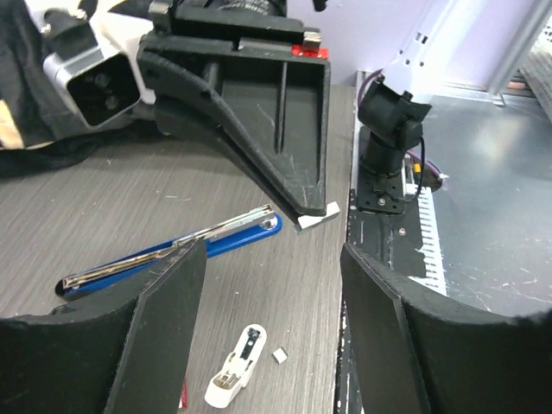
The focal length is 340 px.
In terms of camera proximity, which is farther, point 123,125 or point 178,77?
point 123,125

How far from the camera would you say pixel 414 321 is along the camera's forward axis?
68 millimetres

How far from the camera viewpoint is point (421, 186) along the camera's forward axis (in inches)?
21.29

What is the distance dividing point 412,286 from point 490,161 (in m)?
0.607

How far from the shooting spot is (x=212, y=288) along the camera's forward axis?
1.385 ft

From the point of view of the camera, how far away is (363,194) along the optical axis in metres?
0.520

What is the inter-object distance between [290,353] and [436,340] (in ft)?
1.138

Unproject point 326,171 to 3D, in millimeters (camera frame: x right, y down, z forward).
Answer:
(84, -58, 561)

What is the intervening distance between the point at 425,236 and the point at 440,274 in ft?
0.198

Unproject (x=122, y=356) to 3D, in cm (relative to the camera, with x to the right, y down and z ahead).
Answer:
(-3.2, 3.1, 6.9)

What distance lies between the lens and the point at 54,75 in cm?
18.4

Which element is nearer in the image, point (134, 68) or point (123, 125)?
point (134, 68)

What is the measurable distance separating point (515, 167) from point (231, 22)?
0.598m

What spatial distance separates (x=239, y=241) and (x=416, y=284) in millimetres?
375

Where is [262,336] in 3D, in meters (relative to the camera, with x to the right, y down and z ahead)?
(-0.016, 0.145, 0.379)

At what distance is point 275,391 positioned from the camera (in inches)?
13.85

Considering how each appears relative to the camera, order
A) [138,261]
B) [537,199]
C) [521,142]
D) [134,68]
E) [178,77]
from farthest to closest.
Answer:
[521,142]
[537,199]
[138,261]
[134,68]
[178,77]

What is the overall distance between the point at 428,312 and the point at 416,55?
16.41 inches

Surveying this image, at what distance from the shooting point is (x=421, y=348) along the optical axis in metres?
0.065

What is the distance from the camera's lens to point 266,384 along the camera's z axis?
35.6 centimetres

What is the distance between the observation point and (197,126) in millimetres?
192

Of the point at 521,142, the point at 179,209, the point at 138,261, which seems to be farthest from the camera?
the point at 521,142

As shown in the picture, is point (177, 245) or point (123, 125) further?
point (123, 125)
